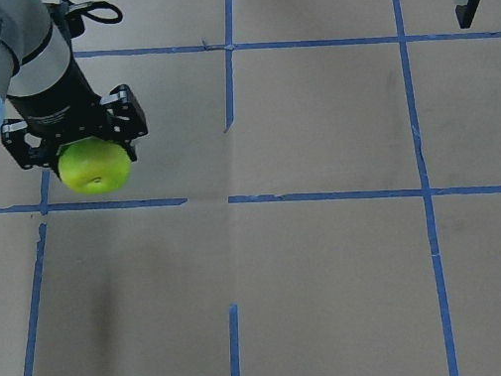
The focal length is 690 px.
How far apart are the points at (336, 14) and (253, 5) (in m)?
0.121
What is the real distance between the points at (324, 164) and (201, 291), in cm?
23.2
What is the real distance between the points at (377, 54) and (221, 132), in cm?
24.7
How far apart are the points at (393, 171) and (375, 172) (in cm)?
2.3
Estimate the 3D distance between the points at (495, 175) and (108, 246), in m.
0.495
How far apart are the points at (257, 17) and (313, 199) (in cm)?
29.9
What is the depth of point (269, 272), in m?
0.839
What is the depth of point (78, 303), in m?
0.836
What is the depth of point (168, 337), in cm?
81.5
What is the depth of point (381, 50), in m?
0.965
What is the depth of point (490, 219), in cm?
85.4
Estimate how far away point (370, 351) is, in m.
0.796
